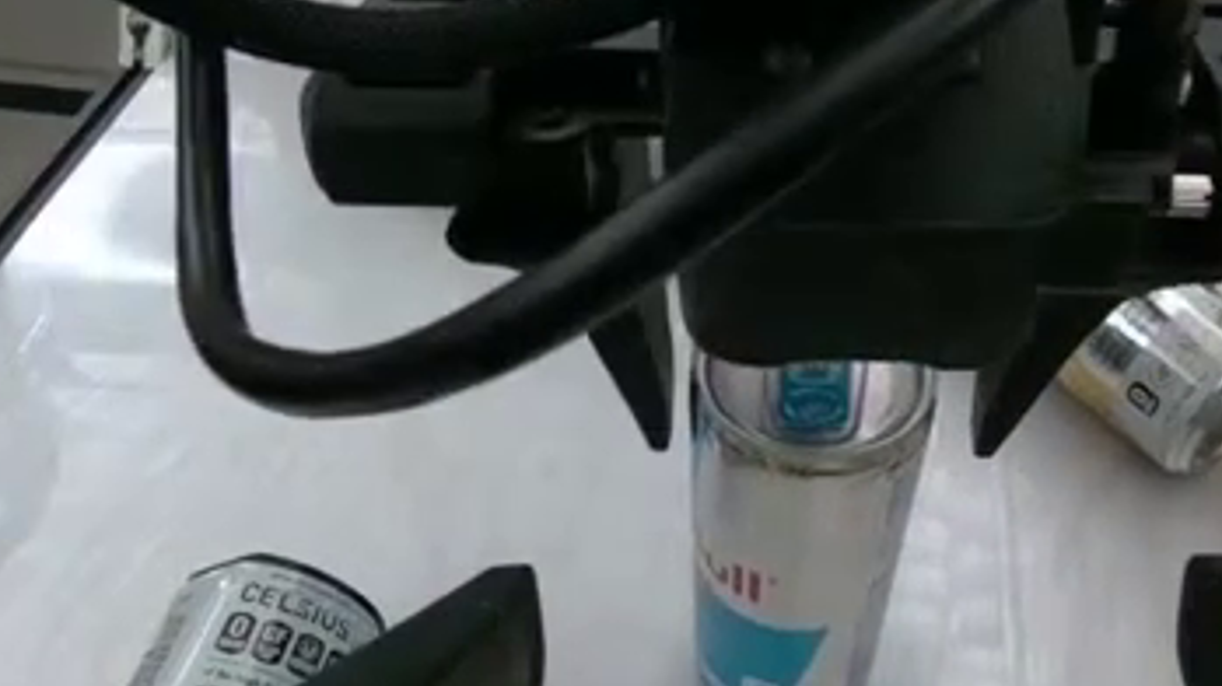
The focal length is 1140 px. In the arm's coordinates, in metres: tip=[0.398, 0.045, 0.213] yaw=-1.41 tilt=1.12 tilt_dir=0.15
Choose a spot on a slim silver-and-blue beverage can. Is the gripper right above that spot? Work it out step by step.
Slim silver-and-blue beverage can: pixel (810, 568)
Spot straight below the gripper: below the picture
Offset right in the picture ≈ 0.006 m
Offset up in the picture ≈ 0.094 m
Picture right, in the arm's axes = (cos(yaw), sin(yaw)) = (cos(-1.41), sin(-1.41)) = (0.160, -0.987)
Picture up, in the arm's axes = (-sin(yaw), cos(yaw)) = (0.987, 0.160)
Move = offset right × picture right + offset up × picture up = 0.006 × (0.160, -0.987) + 0.094 × (0.987, 0.160) = (0.094, 0.009) m
New position = tip + move = (0.398, 0.045) + (0.094, 0.009) = (0.492, 0.054) m
Distance to move = √(0.094² + 0.009²) = 0.094 m
Lined up (within 0.02 m)? 0.094 ≥ 0.02, so no
